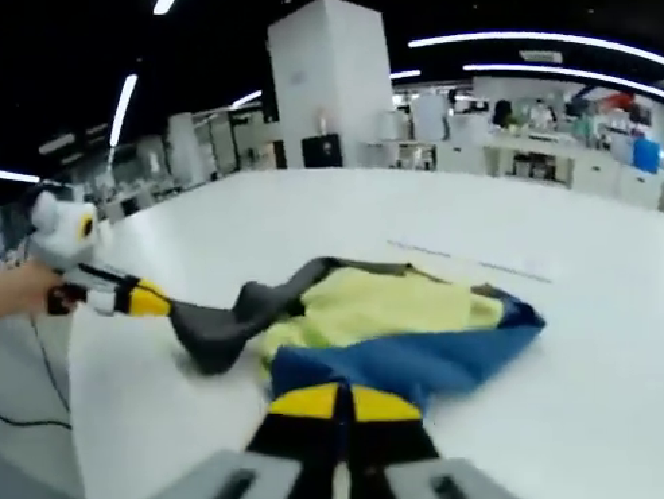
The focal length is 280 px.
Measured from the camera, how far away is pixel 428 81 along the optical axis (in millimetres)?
5179

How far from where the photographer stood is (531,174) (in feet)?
12.027

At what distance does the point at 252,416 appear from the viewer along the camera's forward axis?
21.0 cm

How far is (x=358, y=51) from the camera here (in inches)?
109.62

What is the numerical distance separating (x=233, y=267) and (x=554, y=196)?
837mm

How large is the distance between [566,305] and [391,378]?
0.272 meters

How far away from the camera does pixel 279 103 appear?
3297 millimetres

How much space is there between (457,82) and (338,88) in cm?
385.5

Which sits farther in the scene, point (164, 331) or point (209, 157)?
point (209, 157)

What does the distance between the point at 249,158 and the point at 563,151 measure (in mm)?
5464

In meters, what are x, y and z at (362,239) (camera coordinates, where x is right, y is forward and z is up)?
(0.058, 0.532, 0.019)

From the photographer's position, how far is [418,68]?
5114 mm

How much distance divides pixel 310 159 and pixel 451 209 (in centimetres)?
244.7

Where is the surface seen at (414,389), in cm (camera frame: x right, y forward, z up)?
(5.5, 16.8, -9.3)

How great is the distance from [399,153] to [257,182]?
211.1cm

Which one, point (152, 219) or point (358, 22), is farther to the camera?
point (358, 22)

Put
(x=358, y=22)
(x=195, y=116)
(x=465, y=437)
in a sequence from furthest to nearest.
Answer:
(x=195, y=116) → (x=358, y=22) → (x=465, y=437)

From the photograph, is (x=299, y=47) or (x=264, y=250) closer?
(x=264, y=250)

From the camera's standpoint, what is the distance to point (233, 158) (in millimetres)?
5632

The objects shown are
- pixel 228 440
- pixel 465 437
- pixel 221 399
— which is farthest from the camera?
pixel 221 399

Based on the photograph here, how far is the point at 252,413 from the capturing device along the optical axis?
21.3cm

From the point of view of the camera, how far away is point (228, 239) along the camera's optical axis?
647 mm

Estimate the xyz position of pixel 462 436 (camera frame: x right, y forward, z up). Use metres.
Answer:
(0.100, 0.167, -0.144)
